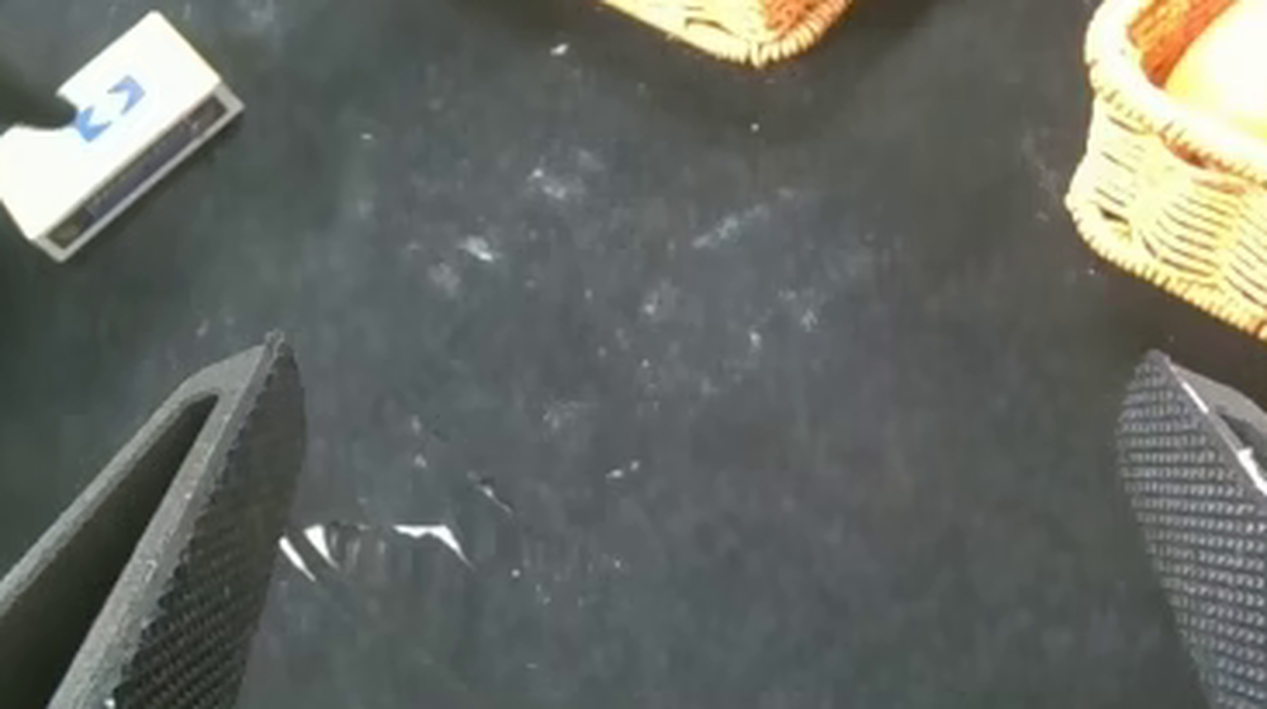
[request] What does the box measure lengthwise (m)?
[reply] 0.099 meters.
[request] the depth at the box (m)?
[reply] 0.447 meters.
